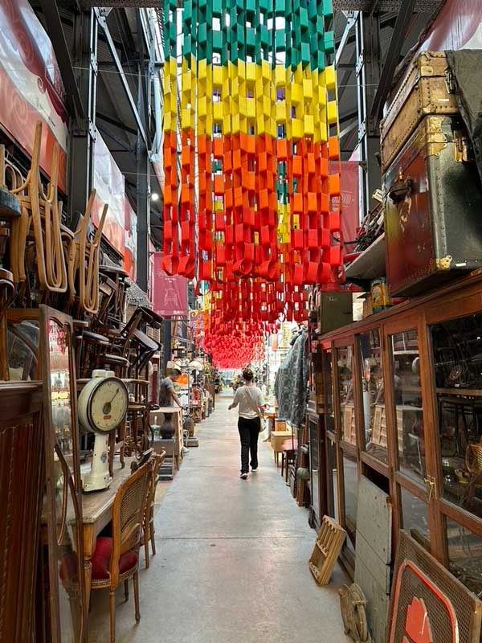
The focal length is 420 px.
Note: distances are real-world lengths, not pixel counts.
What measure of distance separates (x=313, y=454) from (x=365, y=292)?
2.16 meters

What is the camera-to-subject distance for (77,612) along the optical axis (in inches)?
93.4

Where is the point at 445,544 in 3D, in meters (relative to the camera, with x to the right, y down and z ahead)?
(0.99, 1.08, 2.06)

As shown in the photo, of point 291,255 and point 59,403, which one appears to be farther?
point 291,255

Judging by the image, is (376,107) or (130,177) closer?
(376,107)

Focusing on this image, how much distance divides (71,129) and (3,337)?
4178 mm

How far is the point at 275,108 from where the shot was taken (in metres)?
2.83

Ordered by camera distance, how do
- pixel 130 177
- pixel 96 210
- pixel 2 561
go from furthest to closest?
pixel 130 177, pixel 96 210, pixel 2 561

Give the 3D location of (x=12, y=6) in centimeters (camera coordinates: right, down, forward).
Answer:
(-201, -277, 373)

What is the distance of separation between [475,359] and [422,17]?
29.1 feet

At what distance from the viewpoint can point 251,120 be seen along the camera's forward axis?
9.06 ft

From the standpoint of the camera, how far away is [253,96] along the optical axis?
9.25 feet

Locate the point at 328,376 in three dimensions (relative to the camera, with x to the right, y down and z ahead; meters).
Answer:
(0.94, 0.59, 4.54)

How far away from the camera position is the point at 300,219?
9.66 ft

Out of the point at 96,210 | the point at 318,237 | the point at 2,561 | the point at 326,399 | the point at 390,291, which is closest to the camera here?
the point at 2,561

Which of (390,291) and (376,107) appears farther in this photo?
(376,107)

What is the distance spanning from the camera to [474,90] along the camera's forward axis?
1.80 m

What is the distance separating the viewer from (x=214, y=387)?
31.9 m

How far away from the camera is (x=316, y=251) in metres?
2.89

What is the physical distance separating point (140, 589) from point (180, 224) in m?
2.99

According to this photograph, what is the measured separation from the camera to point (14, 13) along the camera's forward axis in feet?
12.3

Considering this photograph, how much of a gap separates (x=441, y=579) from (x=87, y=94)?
6.07m

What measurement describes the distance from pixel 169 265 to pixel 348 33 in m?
7.14
